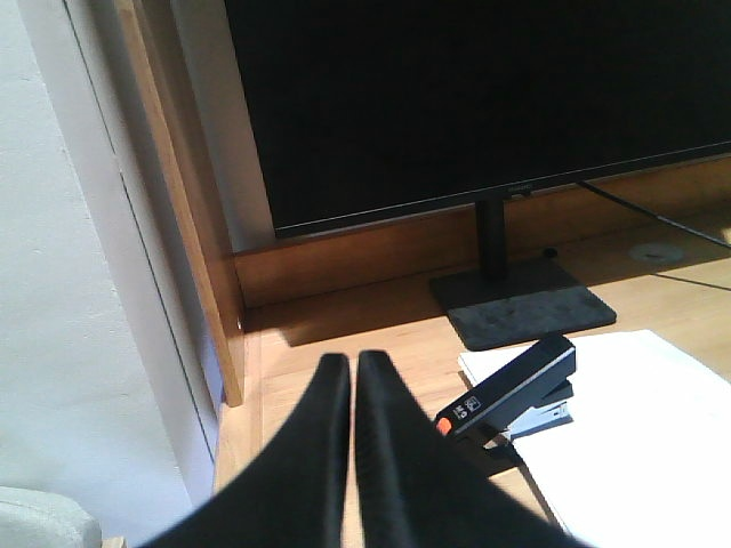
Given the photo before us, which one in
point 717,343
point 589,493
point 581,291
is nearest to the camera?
point 589,493

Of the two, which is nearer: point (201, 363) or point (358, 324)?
point (358, 324)

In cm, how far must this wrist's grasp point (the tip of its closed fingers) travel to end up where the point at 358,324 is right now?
57.6

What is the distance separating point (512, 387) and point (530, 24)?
1.144 feet

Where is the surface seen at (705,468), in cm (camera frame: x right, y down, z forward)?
(25.4, 15.8, 40.6)

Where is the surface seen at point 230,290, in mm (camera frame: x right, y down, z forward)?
(-146, 51, 685)

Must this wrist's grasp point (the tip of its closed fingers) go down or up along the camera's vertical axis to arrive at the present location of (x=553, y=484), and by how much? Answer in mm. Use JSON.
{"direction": "down", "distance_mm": 143}

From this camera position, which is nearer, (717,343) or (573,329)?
(717,343)

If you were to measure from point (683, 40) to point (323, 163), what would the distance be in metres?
0.385

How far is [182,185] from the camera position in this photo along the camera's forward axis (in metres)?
0.507

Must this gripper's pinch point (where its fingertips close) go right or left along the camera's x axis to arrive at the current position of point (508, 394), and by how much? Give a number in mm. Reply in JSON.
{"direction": "right", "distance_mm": 123}

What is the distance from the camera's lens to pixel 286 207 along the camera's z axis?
599mm

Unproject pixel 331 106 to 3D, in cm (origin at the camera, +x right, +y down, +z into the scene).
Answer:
(-1.9, -14.2, 56.5)

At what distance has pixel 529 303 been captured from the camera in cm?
65.6

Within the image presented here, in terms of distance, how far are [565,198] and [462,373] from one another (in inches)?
14.14

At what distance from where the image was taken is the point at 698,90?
0.594 metres

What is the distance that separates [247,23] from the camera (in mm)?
523

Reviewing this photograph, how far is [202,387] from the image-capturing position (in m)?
0.765

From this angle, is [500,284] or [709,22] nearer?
[709,22]

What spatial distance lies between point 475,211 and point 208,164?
1.152ft

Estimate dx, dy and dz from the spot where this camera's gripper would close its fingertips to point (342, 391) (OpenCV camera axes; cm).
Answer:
(-0.2, -0.6, -2.4)

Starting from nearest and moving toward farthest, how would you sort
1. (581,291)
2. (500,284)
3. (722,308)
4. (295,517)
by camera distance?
(295,517), (722,308), (581,291), (500,284)

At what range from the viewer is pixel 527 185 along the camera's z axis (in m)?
0.617

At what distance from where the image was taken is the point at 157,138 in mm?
481

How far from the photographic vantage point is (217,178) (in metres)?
0.754

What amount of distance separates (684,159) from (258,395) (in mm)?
528

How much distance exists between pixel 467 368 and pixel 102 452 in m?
0.383
